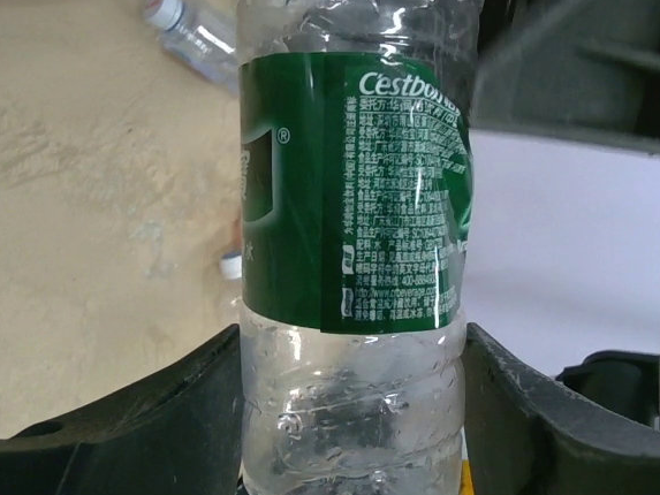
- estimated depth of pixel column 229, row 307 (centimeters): 54
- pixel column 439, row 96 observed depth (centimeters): 10
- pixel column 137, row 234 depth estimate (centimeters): 46
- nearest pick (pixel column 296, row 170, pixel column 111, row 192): pixel column 296, row 170
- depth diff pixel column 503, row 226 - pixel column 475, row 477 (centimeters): 58
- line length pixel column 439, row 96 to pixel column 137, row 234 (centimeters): 41
